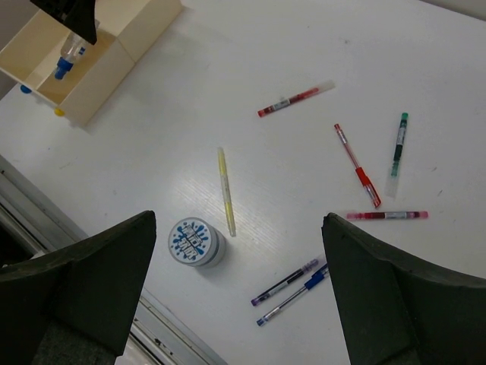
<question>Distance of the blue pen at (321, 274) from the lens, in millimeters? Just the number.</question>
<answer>416</answer>
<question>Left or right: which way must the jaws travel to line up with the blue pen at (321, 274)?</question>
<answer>right</answer>
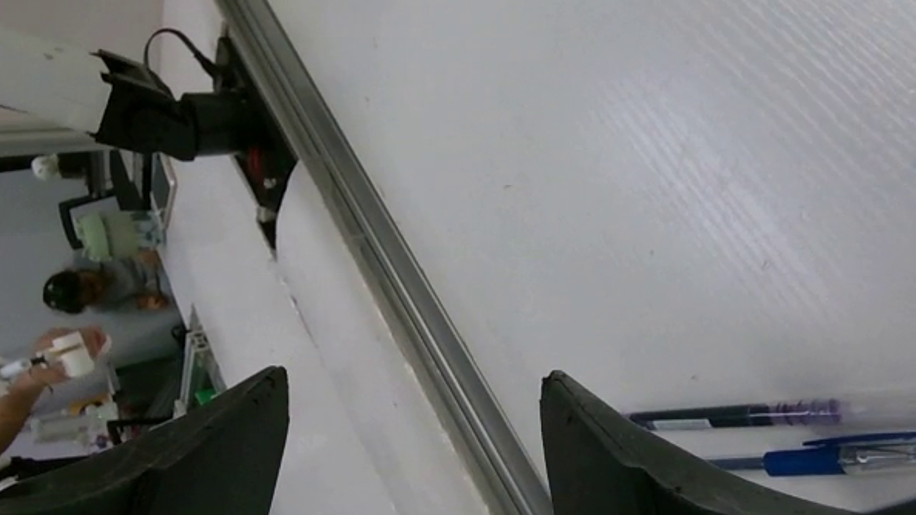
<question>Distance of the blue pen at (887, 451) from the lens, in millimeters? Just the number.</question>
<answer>211</answer>
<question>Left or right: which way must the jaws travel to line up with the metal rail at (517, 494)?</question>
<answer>right</answer>
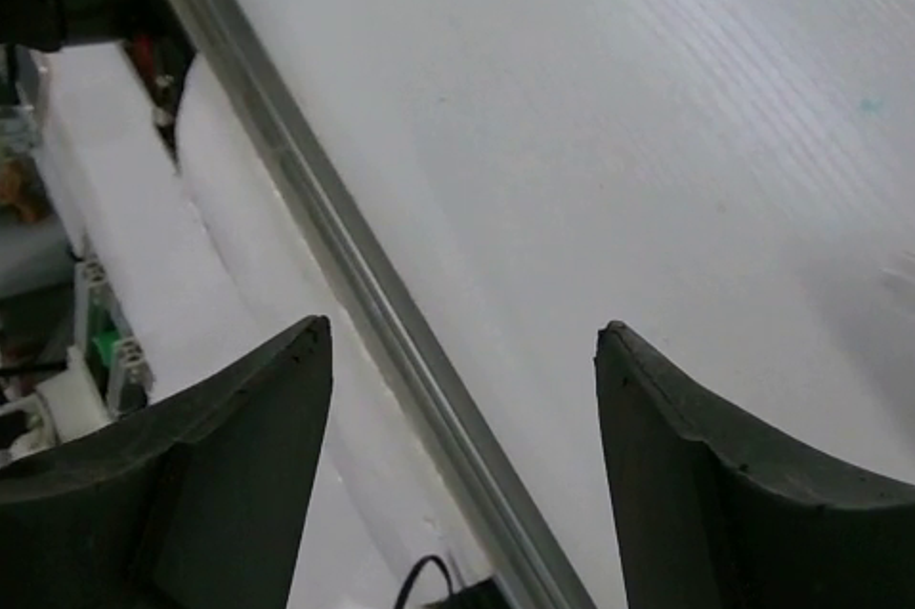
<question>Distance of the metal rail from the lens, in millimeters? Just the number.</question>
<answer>411</answer>
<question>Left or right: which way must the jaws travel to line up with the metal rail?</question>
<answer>right</answer>
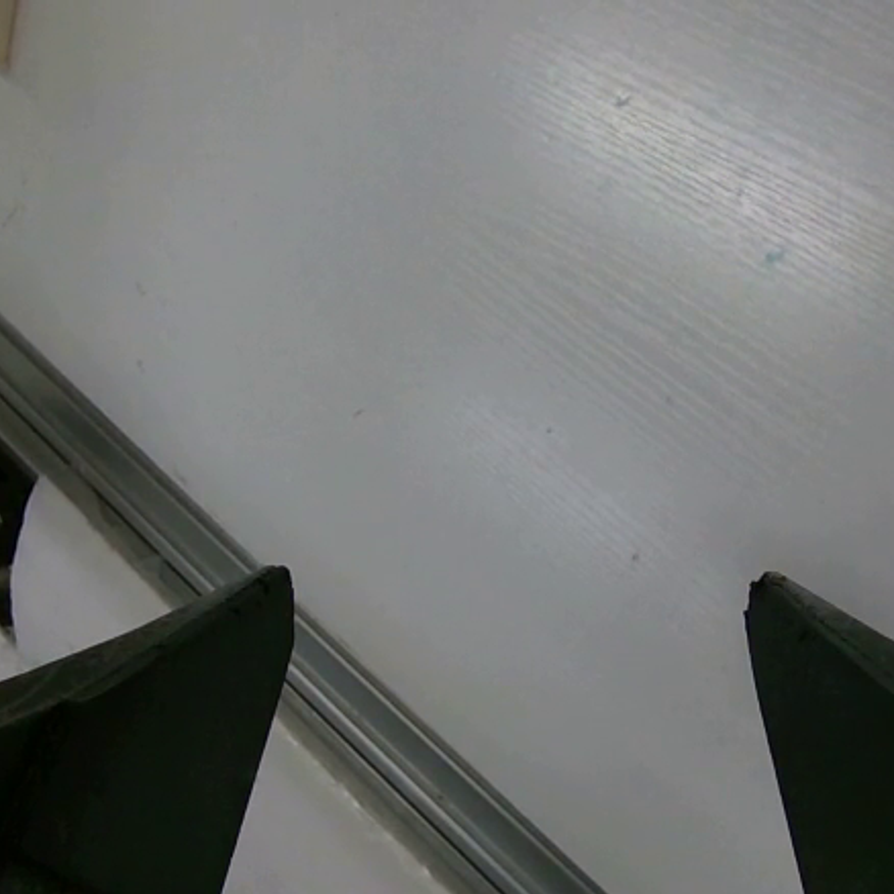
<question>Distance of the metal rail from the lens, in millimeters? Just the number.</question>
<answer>372</answer>
